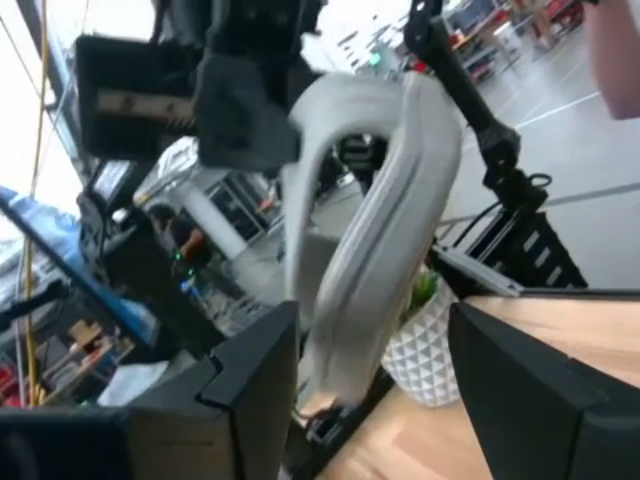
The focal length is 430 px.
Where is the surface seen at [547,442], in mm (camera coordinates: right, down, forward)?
(35, 31, 64)

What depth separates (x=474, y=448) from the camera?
0.464 metres

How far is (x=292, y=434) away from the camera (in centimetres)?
59.1

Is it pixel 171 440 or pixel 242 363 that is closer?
pixel 171 440

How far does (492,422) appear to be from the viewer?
0.081 metres

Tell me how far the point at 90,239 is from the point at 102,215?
4.6 centimetres

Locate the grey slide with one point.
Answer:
[364,228]

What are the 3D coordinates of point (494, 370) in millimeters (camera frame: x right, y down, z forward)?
(33, 25, 80)

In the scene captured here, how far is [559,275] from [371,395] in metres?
0.581

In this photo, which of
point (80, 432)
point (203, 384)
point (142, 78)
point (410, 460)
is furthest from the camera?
point (410, 460)

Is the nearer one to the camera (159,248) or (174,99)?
(174,99)

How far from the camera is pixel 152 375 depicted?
39.23 inches

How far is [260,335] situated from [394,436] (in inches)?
21.66

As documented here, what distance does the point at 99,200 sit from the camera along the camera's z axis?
471 mm

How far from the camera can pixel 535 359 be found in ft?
0.237

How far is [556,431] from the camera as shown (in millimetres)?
61

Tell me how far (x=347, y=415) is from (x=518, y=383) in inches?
24.17

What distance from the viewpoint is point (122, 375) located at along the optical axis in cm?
107.3
